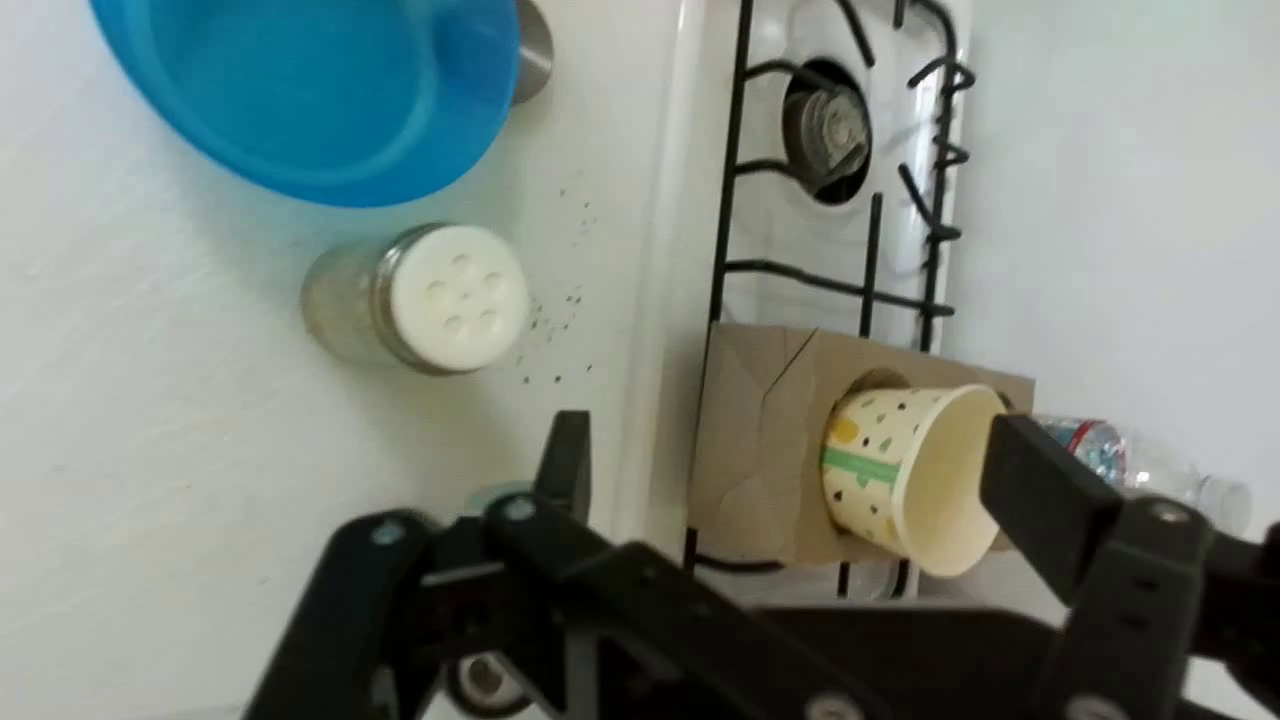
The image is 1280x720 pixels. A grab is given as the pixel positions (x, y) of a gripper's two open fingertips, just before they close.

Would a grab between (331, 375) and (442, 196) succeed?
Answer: Yes

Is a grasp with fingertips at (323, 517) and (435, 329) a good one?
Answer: No

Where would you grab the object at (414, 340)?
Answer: [[415, 198], [427, 405]]

